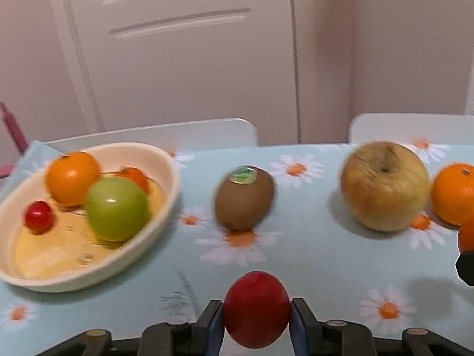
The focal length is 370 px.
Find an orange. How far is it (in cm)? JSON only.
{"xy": [460, 188], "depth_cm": 26.9}
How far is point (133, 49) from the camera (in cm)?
112.2
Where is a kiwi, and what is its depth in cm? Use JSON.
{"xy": [247, 190], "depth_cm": 29.4}
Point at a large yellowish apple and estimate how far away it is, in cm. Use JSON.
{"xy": [384, 179], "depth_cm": 25.7}
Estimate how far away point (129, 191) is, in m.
0.280
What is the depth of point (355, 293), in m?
0.250
